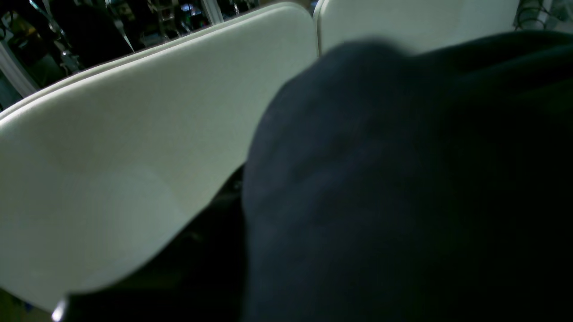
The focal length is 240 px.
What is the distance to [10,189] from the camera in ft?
1.100
